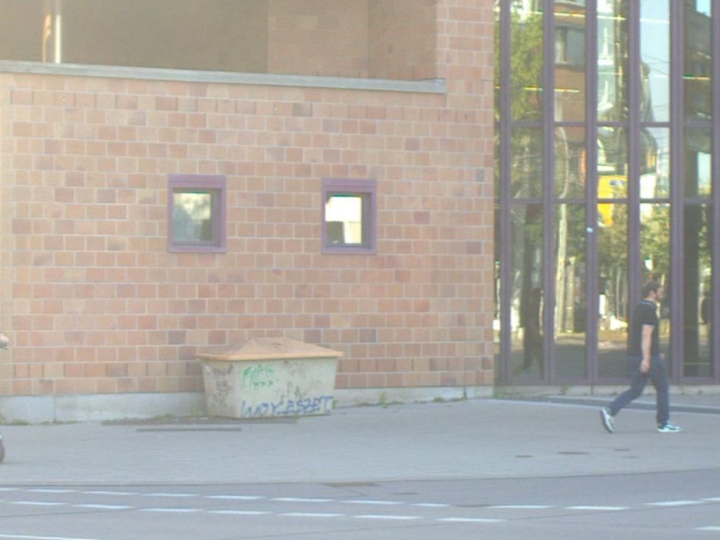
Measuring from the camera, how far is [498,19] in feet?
128

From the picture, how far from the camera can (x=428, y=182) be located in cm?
3833

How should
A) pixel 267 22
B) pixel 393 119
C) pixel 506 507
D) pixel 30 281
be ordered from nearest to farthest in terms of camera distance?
pixel 506 507
pixel 30 281
pixel 393 119
pixel 267 22

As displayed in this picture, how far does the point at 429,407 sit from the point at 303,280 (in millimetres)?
2456

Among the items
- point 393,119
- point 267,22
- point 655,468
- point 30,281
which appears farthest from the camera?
point 267,22

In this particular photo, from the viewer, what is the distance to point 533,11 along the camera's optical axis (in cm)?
3986

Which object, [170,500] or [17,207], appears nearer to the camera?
[170,500]

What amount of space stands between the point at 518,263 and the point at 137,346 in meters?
6.22

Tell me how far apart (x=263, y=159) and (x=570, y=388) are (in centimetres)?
595

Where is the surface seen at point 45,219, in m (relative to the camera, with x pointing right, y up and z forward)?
(-3.93, 0.62, 35.02)

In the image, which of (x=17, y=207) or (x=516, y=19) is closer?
(x=17, y=207)

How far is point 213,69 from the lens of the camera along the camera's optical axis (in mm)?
36384

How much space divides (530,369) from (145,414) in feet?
22.0

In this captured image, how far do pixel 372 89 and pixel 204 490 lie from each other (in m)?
14.7

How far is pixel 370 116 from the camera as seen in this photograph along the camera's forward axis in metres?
37.8

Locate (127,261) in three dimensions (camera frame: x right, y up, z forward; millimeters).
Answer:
(-2966, 104, 35635)

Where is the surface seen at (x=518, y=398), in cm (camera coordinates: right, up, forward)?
(214, -173, 3795)

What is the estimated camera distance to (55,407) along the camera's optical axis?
115 feet

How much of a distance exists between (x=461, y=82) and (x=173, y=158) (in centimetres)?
465

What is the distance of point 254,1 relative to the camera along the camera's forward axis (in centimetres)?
4094

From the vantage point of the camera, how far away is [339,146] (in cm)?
3751

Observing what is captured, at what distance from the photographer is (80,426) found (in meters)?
33.7

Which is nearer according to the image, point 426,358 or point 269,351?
point 269,351
